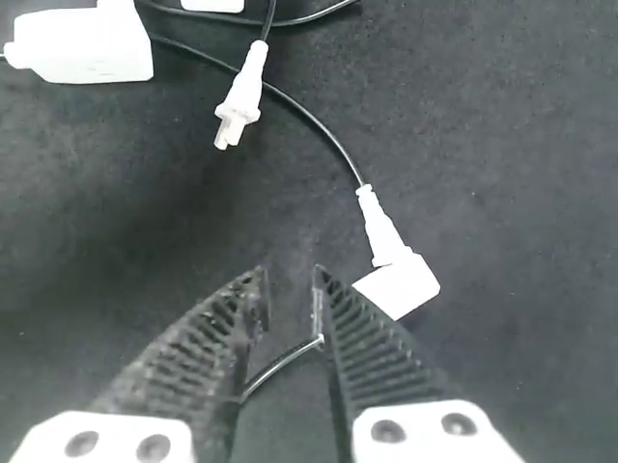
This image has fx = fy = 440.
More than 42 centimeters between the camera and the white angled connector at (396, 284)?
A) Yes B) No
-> B
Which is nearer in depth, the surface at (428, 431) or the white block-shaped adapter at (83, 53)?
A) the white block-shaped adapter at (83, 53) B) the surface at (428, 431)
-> B
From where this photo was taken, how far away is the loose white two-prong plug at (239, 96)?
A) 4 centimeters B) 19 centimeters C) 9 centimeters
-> B
